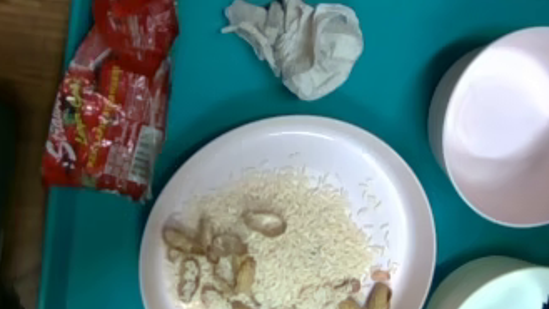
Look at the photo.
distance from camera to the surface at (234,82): 32.9 cm.
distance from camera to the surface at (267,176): 33.9 cm.
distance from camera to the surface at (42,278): 32.3 cm.
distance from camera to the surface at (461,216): 37.4 cm.
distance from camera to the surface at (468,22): 34.5 cm.
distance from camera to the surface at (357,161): 34.2 cm.
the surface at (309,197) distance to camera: 34.5 cm.
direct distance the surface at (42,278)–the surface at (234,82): 16.1 cm.
